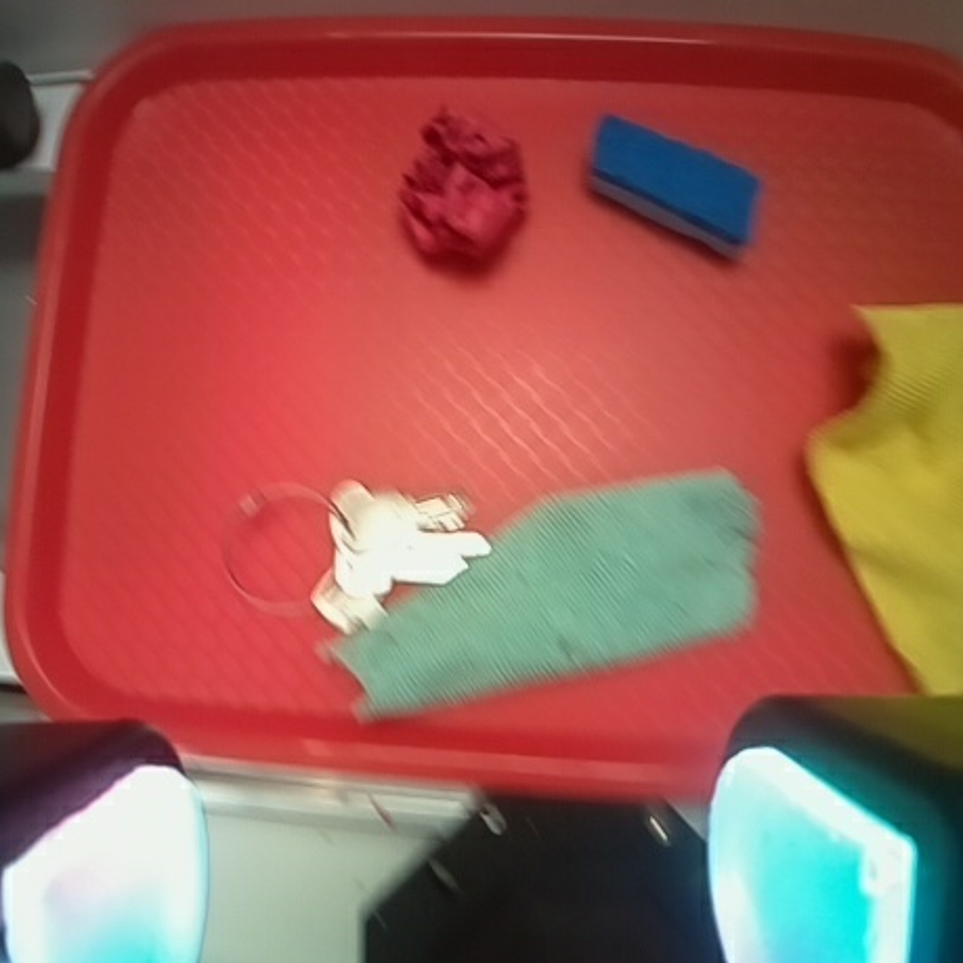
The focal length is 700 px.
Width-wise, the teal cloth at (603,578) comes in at 6.9 cm.
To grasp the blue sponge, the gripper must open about 3.5 cm.
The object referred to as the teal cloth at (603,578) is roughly 18.0 cm long.
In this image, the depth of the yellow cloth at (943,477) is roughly 27.0 cm.
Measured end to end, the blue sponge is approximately 7.4 cm.
